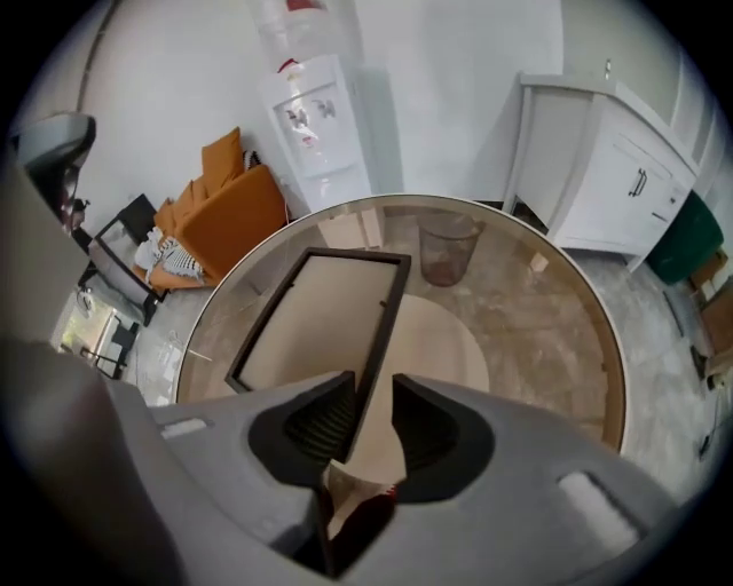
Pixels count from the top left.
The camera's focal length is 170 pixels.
(1) Verify: pixel (433,171) has smaller depth from the camera than pixel (460,137). (Y/N)
Solution: N
(2) Say the depth of pixel (238,164). [centimetres] Just the number.
Solution: 72.5
(3) I wonder if pixel (419,302) is further away from the camera than pixel (246,145). (Y/N)
Solution: N
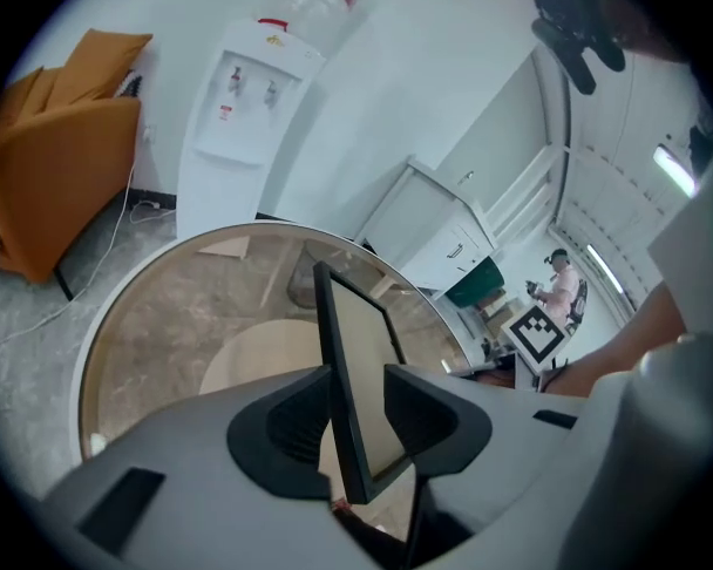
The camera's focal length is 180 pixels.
(4) Verify: pixel (374,202) has smaller depth from the camera than pixel (352,245). (Y/N)
Solution: N
(5) Say the depth of pixel (221,195). [centimetres] Just the number.
Solution: 48.1
(6) I wonder if pixel (324,205) is further away from the camera than pixel (495,366). (Y/N)
Solution: Y
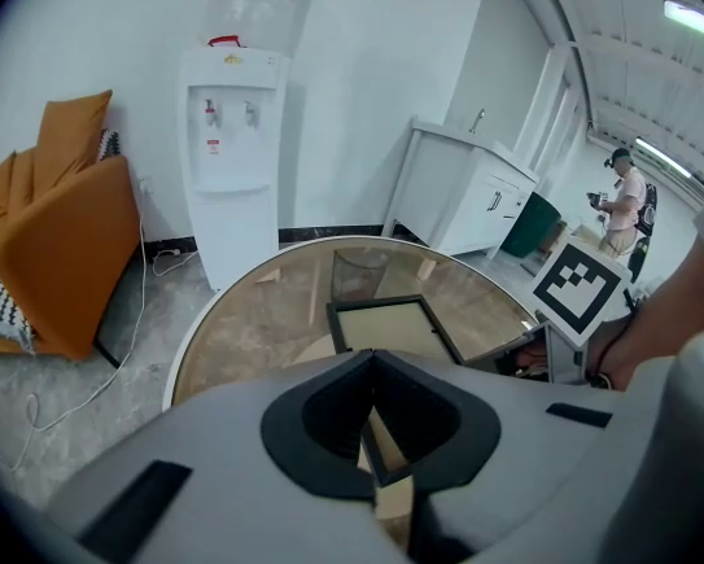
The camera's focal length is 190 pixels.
(7) Verify: pixel (403,301) has smaller depth from the camera than pixel (297,162). (Y/N)
Solution: Y
(8) Say the depth of pixel (479,287). [centimetres] Just the number.
Solution: 42.2
(9) I wonder if pixel (196,250) is further away from the camera than the white cabinet at (459,191). (Y/N)
Solution: Y
